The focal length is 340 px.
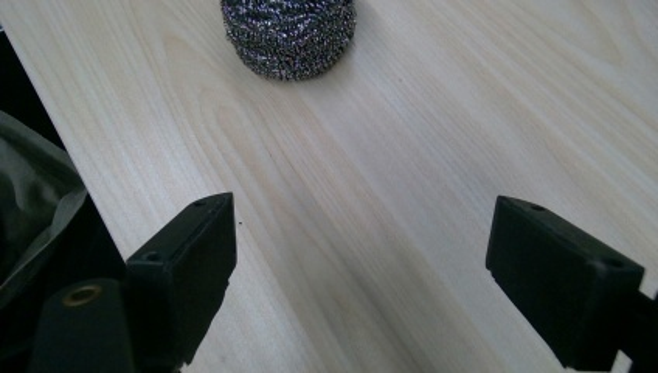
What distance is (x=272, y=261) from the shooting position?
0.144 metres

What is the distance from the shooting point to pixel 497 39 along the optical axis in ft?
0.536

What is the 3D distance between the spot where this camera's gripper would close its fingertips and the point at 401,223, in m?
0.041

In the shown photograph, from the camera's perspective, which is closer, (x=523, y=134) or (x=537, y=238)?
(x=537, y=238)

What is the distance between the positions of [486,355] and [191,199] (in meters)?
0.140

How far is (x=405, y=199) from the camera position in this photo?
0.148 meters

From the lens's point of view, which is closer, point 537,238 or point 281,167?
point 537,238

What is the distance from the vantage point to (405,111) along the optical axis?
15.8cm

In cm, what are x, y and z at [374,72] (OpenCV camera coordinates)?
(2.2, -5.5, 16.3)

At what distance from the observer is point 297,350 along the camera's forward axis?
0.136 m

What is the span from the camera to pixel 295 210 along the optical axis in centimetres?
14.9

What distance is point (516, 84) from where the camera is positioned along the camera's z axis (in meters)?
0.157

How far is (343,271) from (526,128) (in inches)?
4.11

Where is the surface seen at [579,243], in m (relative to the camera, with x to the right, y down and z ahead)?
(0.051, 0.012, 0.068)

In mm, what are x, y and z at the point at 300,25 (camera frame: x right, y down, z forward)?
(-11, -63, 133)

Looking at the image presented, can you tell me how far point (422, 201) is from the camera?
14.8cm

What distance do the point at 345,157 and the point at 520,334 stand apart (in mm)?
102

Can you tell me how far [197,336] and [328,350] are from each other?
7.6 cm

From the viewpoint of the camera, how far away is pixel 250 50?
0.143 metres

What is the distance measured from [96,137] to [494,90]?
190mm

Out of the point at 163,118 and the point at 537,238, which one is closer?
the point at 537,238

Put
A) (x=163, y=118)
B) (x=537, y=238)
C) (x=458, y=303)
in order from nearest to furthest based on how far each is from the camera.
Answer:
(x=537, y=238) → (x=458, y=303) → (x=163, y=118)

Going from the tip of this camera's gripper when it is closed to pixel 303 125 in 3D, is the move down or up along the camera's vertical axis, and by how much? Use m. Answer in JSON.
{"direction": "up", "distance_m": 0.035}

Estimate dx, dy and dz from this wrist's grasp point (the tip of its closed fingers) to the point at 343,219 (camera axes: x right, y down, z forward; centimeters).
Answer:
(-0.2, 0.8, 3.5)

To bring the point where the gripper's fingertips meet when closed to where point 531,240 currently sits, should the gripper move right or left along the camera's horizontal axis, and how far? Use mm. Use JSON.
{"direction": "right", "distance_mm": 38}

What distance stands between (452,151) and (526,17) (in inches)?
3.17

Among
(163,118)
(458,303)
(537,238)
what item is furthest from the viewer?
(163,118)
